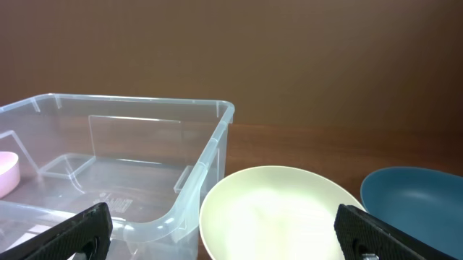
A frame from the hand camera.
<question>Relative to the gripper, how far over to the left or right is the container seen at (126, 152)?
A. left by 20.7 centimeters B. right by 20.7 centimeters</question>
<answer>A.</answer>
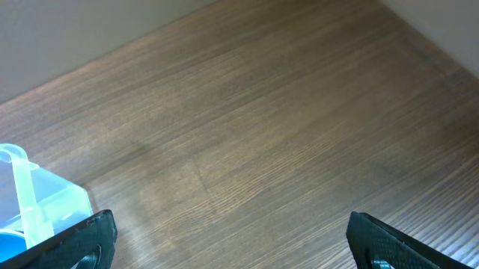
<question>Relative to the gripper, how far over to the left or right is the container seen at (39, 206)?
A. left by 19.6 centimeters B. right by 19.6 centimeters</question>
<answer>A.</answer>
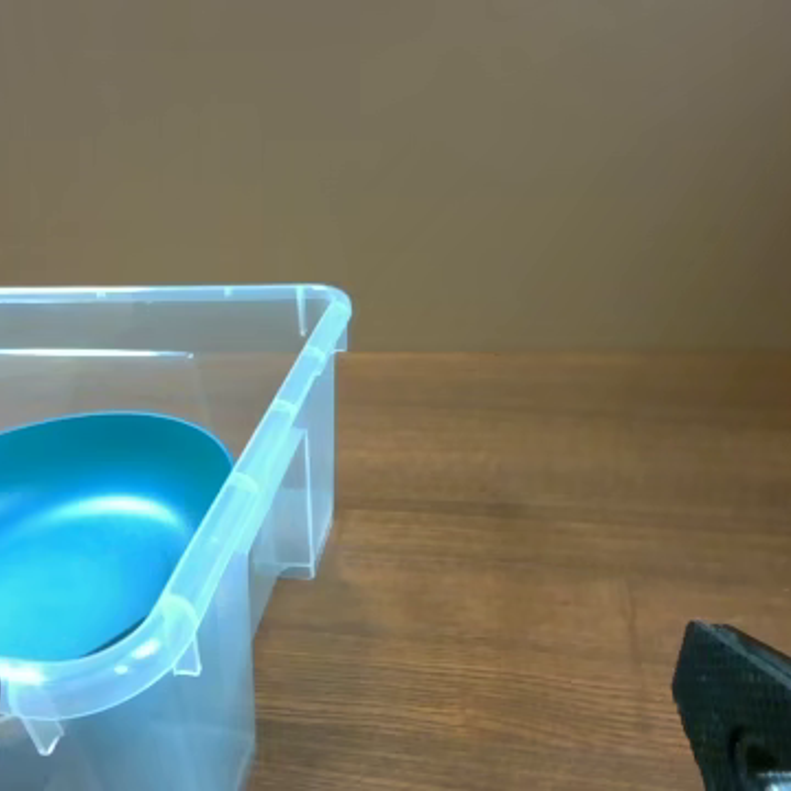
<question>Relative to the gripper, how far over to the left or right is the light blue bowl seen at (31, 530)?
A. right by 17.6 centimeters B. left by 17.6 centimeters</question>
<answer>B.</answer>
